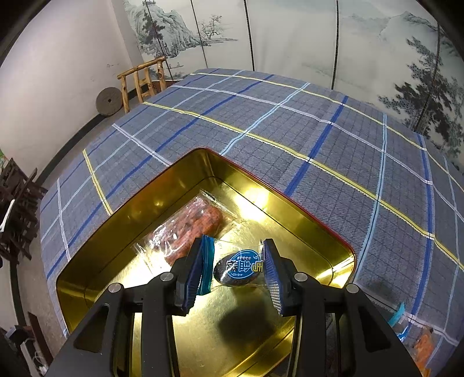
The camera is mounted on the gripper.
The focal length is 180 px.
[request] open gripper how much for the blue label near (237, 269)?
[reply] 0.9 inches
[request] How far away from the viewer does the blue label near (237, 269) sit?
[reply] 4.0 inches
